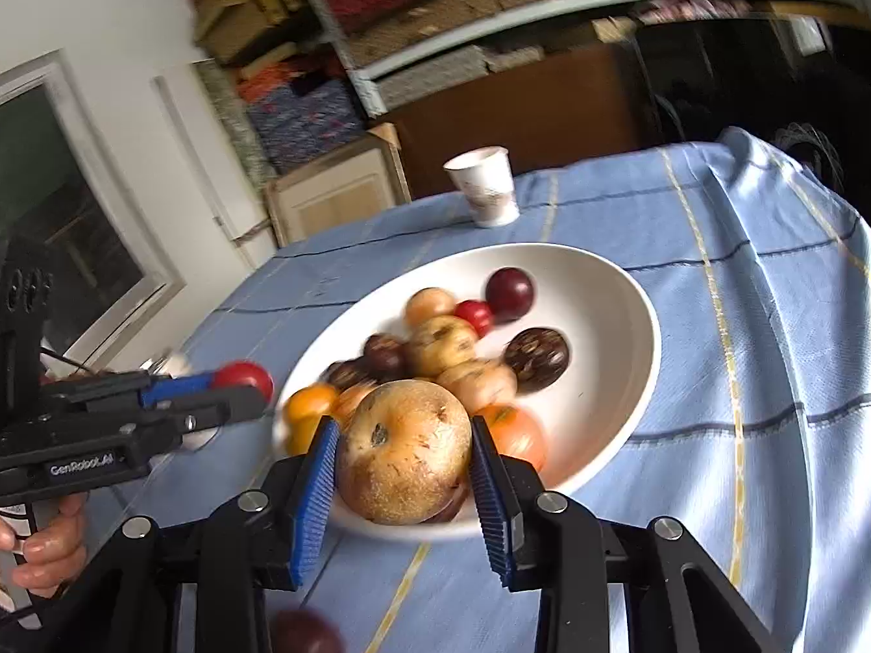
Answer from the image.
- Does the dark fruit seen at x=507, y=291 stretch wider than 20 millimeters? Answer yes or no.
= Yes.
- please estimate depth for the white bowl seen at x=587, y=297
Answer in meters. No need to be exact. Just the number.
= 0.26
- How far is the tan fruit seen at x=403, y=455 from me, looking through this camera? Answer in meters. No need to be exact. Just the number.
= 0.10
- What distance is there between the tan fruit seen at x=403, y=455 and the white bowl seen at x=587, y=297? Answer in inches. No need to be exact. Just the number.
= 8
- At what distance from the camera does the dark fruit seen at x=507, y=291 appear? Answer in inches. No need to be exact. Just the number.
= 11
